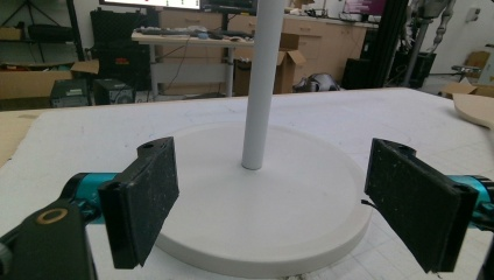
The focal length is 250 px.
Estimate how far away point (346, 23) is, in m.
3.193
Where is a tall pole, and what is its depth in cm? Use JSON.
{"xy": [253, 134], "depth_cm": 21.3}
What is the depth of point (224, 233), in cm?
15.8
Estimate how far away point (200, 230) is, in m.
0.158
